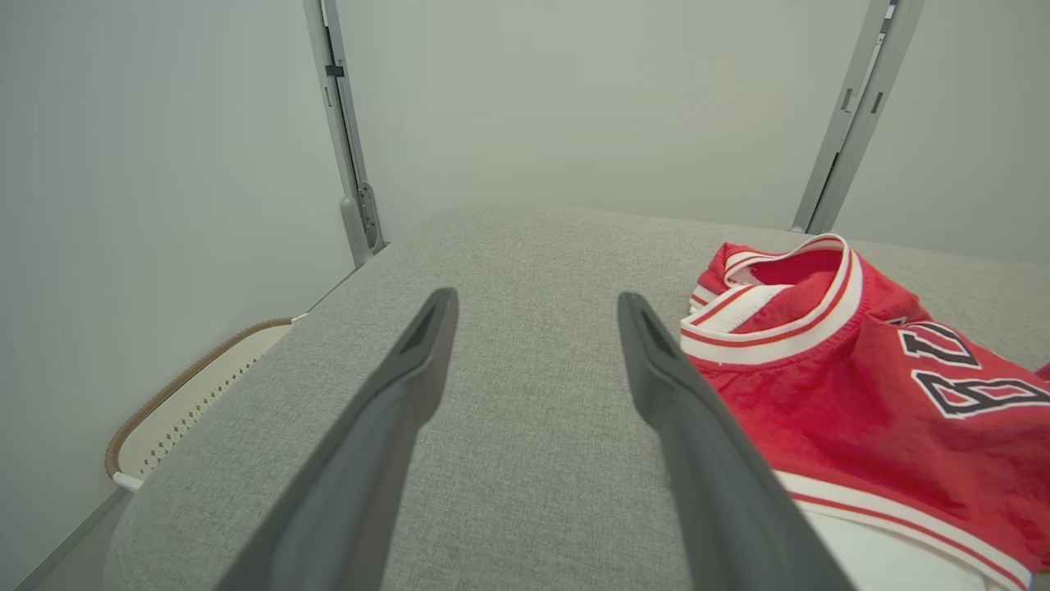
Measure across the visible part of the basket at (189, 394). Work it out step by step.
Physical span ≈ 27.7 cm
Edge pixels: (111, 477), (259, 323)
Span in pixels = √((259 - 111)² + (477 - 323)²) = 214 px
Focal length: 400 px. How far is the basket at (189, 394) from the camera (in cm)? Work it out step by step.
Distance = focal length × physical span / span in pixels = 400 × 27.7 / 214 = 51.8 cm
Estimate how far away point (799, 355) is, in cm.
22.7
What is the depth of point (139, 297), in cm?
47.4
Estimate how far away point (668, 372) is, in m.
0.079
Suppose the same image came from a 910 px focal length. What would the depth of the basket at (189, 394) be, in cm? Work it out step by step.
Distance = focal length × physical span / span in pixels = 910 × 27.7 / 214 = 117.8 cm
